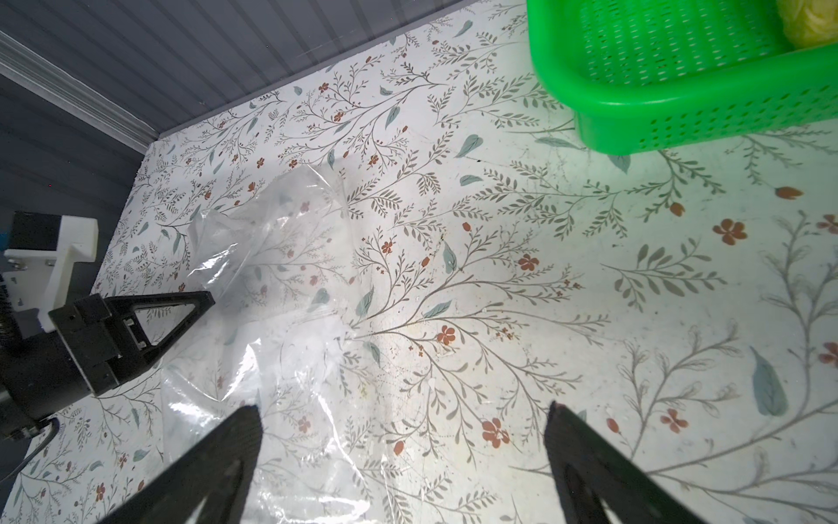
Operator: vertical offset, wrist-cam image, gripper line to the green perforated basket located at 641,73
Robot: Up 10.4 centimetres
Operator: Do we move right or left to line up with the green perforated basket located at 641,73?
Robot: Right
Operator: Teleop check — nudging the hand 11 centimetres forward, would it still be short of the green perforated basket located at 641,73? True or false?
Robot: True
